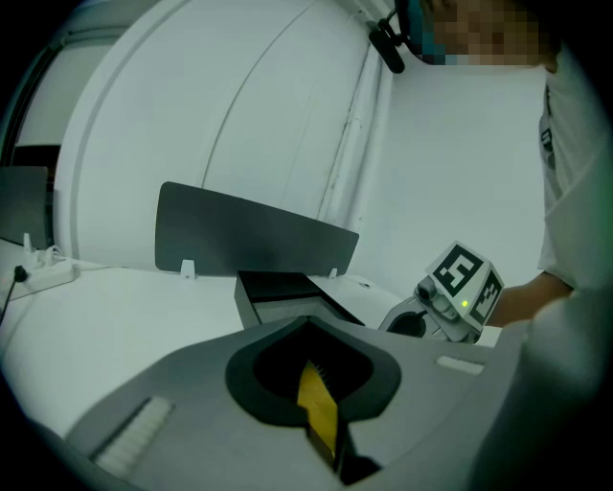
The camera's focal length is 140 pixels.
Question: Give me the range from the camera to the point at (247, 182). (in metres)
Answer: 0.478 m.

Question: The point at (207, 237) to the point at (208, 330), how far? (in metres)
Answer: 0.237 m.

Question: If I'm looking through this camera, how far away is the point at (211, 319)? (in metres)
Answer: 0.249 m.

